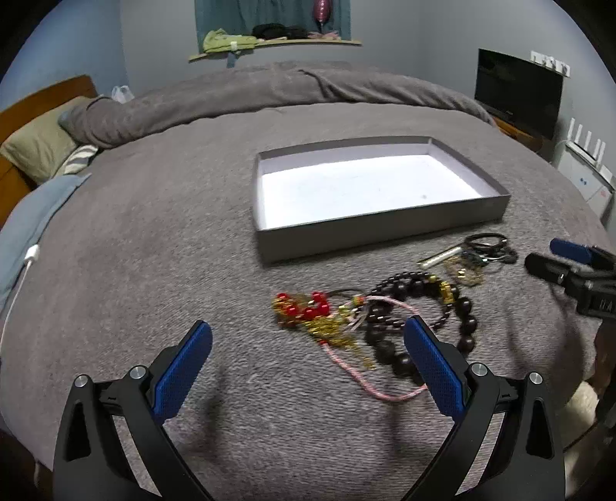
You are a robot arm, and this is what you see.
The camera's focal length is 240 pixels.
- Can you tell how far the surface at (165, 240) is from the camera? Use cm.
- I'd say 24.1 cm.
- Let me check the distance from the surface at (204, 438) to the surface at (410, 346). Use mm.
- Close to 133 mm.
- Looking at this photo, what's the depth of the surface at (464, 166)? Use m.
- The depth is 0.278 m.
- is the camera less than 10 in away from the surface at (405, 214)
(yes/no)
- Yes
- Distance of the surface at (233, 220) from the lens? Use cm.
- Close to 25.7 cm.
